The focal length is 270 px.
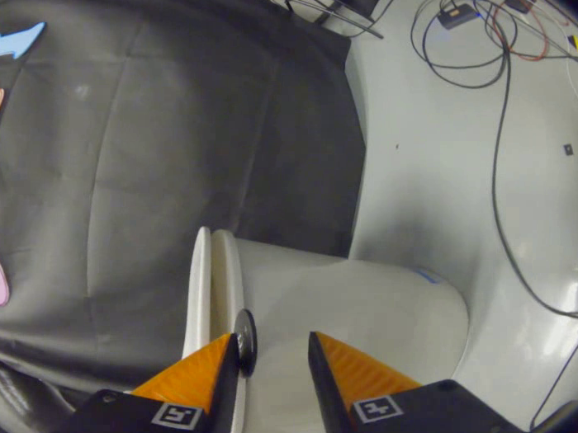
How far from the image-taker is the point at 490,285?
0.23 meters

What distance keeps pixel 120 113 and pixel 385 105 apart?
0.55 metres

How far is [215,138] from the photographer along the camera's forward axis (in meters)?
0.51

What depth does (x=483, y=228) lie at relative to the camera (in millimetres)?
254

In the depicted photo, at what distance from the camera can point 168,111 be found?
0.47 metres

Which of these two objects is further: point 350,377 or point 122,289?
point 122,289

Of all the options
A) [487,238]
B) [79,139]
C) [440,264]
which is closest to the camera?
[487,238]

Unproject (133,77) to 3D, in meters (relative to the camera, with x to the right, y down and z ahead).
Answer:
(-0.333, -0.350, 0.425)

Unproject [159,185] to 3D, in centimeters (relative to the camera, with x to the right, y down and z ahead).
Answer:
(-26.2, -7.2, 49.4)

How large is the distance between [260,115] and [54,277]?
67.4 centimetres

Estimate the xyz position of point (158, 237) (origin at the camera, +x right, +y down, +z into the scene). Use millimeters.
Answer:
(-274, 52, 513)

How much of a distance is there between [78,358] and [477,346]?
937 millimetres

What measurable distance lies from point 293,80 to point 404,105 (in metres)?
0.27

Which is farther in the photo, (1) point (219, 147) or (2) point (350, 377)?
(1) point (219, 147)

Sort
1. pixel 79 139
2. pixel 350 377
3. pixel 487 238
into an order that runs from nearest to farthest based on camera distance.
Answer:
pixel 350 377 < pixel 487 238 < pixel 79 139

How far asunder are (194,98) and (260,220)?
335mm

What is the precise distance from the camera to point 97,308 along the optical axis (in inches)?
19.21

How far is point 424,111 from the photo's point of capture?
1.153 feet

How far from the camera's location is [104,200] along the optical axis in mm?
460

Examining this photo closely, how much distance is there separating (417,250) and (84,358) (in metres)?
0.90

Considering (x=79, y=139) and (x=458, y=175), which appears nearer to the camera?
(x=458, y=175)

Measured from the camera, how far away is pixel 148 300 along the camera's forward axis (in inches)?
20.84

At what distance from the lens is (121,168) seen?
46.2cm
